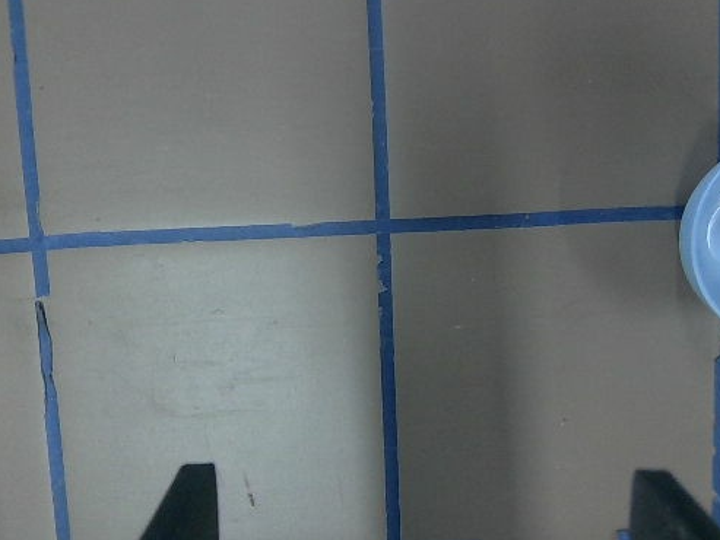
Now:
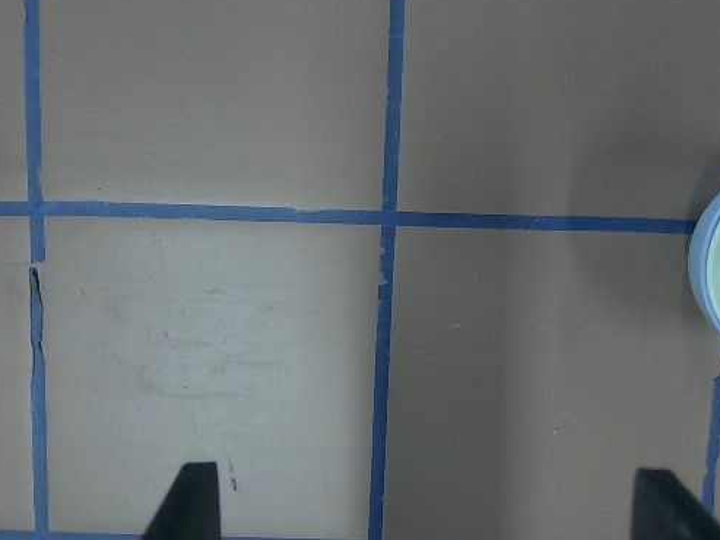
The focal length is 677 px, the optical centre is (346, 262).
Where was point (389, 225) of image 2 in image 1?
[383, 233]
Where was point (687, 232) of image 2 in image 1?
[676, 218]
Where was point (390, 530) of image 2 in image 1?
[408, 533]
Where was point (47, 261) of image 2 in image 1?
[52, 294]
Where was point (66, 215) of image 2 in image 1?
[67, 247]
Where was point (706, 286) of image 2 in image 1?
[697, 270]
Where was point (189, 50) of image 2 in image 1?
[175, 78]
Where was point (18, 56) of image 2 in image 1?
[9, 96]
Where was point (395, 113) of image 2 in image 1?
[380, 124]
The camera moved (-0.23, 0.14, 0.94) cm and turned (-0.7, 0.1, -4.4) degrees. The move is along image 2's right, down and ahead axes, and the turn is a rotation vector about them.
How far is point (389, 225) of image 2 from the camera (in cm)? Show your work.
Same point in image 1: (383, 233)
Lens distortion: small
Without the rotation = (383, 233) rotated by (0.7, -0.1, 4.4) degrees = (384, 228)
Shift in x = 384 − 389 = -5 px, too small to triangulate
Depth ≈ 46.5 cm
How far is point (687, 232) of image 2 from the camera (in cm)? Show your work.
Same point in image 1: (676, 218)
Lens distortion: small
Without the rotation = (676, 218) rotated by (0.7, -0.1, 4.4) degrees = (677, 235)
Shift in x = 677 − 687 = -10 px
Pixels from centre = 677 − 346 = 331 px
Depth = (focal length × move right − pixels from centre × move ahead) ÷ shift = (677 × (-0.23) − 331 × 0.94) ÷ (-10) = (-155.71 − 311.14) ÷ (-10) = -466.85 ÷ (-10) = 46.7 cm
